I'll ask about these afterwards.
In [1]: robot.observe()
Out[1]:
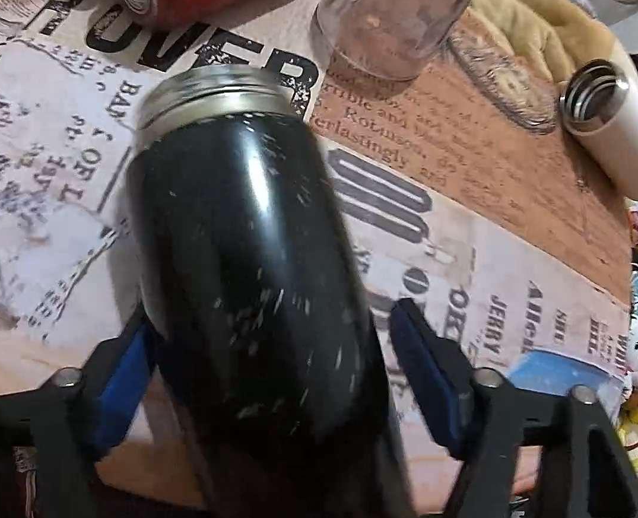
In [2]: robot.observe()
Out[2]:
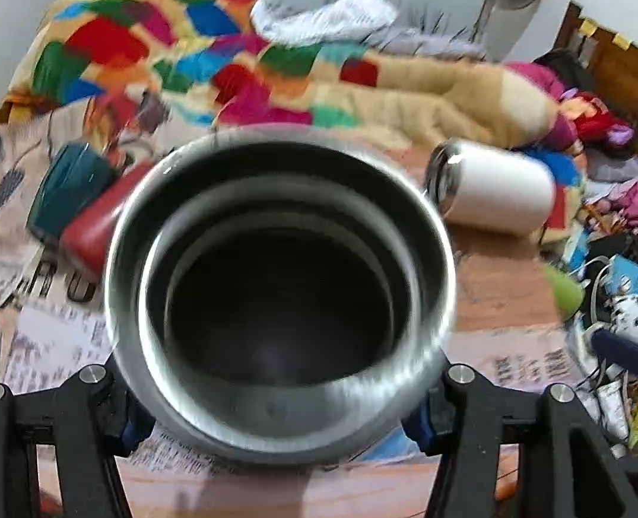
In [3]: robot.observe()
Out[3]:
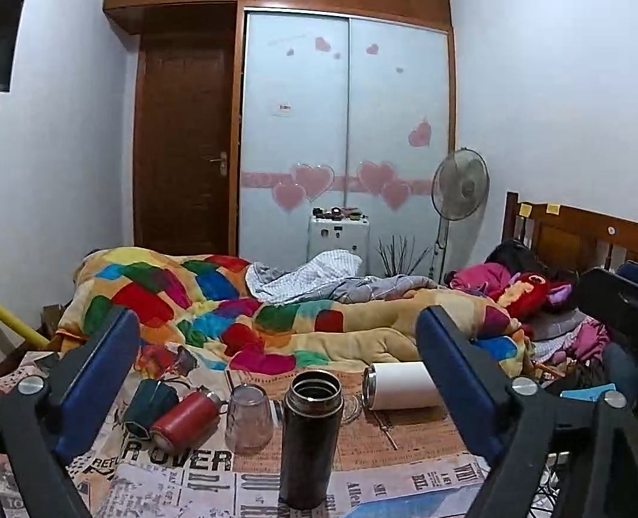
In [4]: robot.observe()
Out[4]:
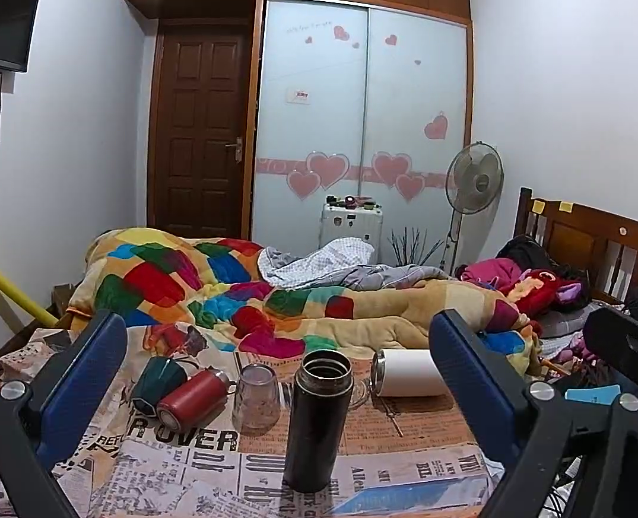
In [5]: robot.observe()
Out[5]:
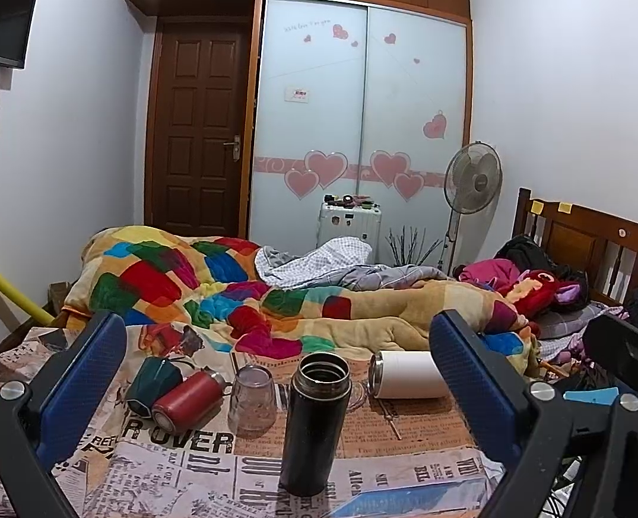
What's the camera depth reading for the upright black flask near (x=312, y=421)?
14.0 inches
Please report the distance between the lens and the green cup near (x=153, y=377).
19.8 inches
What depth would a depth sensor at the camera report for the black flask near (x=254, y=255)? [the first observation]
3.4 inches
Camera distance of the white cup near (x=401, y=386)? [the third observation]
22.8 inches
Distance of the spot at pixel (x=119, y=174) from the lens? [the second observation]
11.6 inches
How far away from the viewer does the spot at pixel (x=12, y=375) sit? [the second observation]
8.2 inches
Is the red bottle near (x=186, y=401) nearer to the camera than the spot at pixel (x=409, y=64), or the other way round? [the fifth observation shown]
the red bottle near (x=186, y=401)
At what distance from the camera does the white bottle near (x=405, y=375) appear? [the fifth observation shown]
22.6 inches
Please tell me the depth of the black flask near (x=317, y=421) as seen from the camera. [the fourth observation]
14.4 inches
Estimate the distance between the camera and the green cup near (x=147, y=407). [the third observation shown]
19.2 inches
